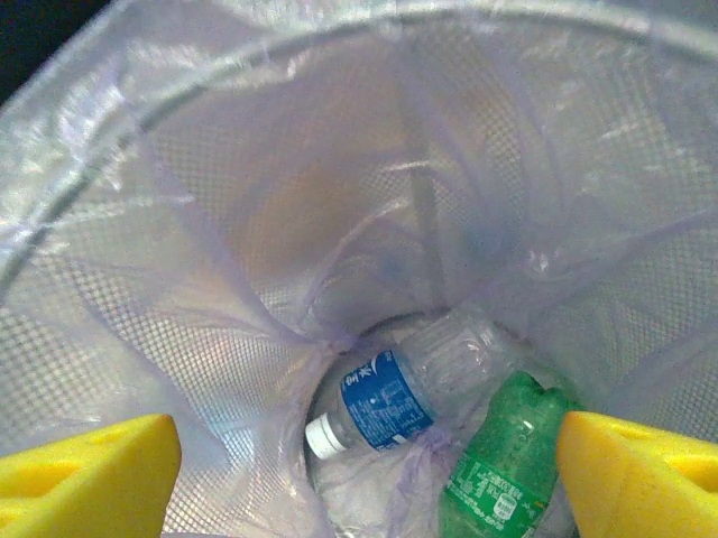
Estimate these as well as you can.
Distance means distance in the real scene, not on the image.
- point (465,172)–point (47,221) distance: 15 cm
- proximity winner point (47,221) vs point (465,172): point (47,221)
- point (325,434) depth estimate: 33 cm
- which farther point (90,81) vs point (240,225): point (240,225)
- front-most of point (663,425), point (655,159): point (655,159)
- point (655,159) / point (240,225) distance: 15 cm
